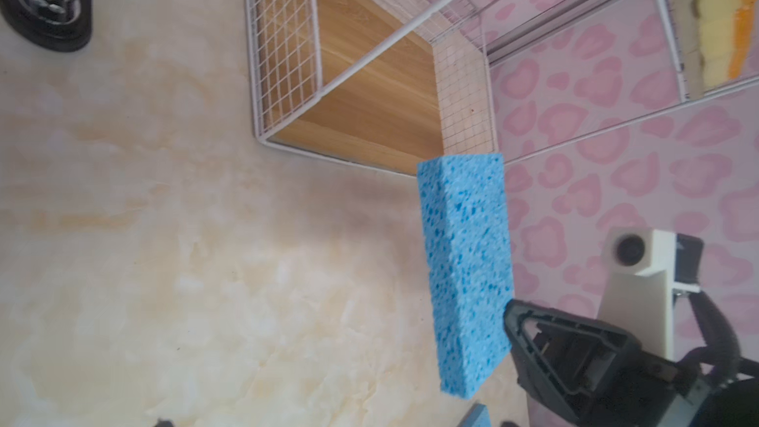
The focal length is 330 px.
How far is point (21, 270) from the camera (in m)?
0.17
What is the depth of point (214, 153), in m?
0.25
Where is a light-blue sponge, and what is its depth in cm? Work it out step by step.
Location: (464, 216)
Edges: (459, 155), (477, 388)
Span in pixels = sqrt((477 - 459)^2 + (388 - 155)^2) = 234 px
True span ≈ 12.0 cm
Depth = focal length * true span / span in pixels = 330 * 12.0 / 234 = 16.9 cm
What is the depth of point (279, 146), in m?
0.28
